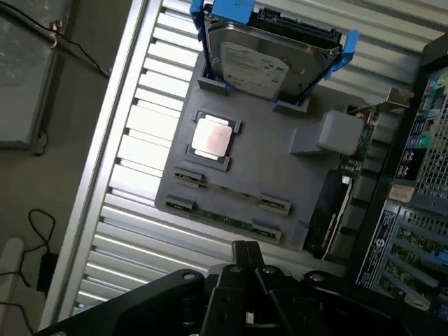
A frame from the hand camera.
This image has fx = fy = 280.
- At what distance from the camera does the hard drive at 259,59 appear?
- 230mm
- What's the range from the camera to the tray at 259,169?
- 342mm
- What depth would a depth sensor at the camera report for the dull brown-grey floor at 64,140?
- 1183mm
